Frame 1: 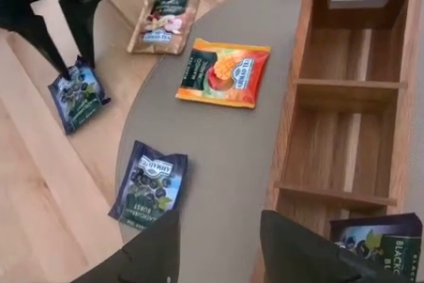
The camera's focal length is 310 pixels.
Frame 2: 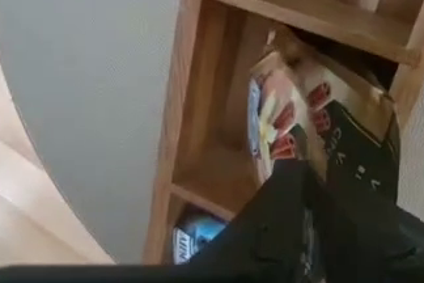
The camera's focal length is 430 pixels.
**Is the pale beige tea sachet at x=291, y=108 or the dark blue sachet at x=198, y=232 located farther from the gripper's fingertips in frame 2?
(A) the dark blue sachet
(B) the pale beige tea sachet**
(A)

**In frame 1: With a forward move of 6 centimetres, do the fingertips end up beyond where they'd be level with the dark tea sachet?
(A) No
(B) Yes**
(B)

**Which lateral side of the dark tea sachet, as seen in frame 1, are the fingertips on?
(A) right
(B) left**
(B)

